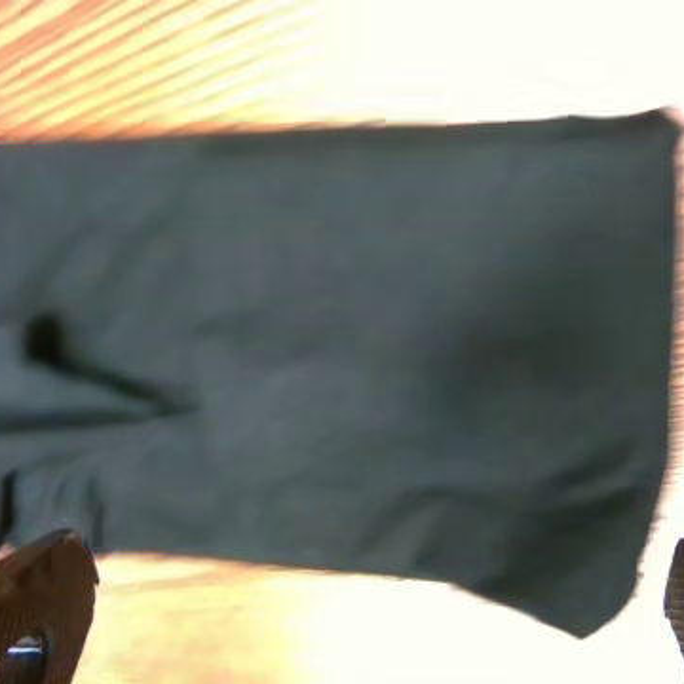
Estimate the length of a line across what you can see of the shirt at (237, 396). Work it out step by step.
Actual span ≈ 20.7 cm
Opposite edges: (225, 135), (246, 561)
Apparent span = √((246 - 225)² + (561 - 135)²) = 427 px
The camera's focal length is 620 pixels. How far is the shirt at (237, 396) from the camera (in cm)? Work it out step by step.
Distance = focal length × actual span / apparent span = 620 × 20.7 / 427 = 30.1 cm
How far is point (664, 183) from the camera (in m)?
0.218
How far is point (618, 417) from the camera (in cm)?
24.2
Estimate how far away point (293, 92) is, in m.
0.253
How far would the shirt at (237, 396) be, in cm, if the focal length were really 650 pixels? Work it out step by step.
Distance = focal length × actual span / apparent span = 650 × 20.7 / 427 = 31.5 cm
